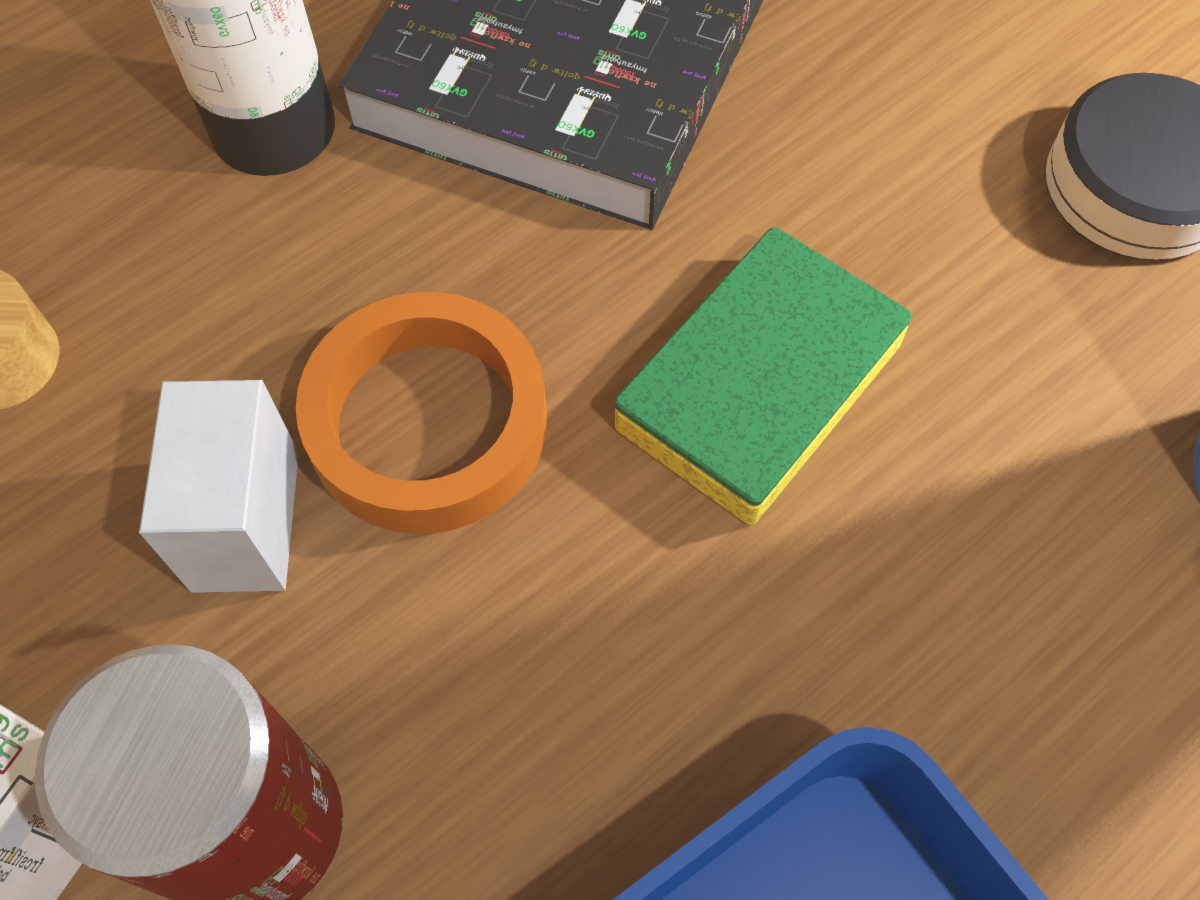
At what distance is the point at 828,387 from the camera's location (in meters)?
0.520

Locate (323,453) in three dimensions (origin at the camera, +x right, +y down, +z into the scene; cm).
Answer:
(-11.1, 0.1, 51.0)

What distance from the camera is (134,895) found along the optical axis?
1.507ft

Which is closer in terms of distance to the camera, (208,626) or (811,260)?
(208,626)

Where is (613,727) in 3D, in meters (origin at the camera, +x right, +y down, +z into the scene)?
(0.005, 0.106, 0.485)

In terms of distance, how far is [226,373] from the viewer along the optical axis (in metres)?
0.554

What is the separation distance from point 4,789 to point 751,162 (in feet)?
1.339

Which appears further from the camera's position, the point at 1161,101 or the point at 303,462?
the point at 1161,101

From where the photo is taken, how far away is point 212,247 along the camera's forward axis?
0.583 m

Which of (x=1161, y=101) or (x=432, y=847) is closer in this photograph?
(x=432, y=847)

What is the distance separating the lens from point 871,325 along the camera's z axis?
0.532 meters

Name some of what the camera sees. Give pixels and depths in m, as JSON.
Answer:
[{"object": "can", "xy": [186, 781], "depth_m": 0.356}]

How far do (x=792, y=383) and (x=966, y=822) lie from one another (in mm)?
187

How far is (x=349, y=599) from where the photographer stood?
0.508m

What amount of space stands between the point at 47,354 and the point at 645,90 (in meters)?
0.289

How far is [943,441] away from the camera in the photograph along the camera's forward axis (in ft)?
1.762

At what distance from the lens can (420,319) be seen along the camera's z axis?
539 mm

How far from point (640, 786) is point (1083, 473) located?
8.90 inches
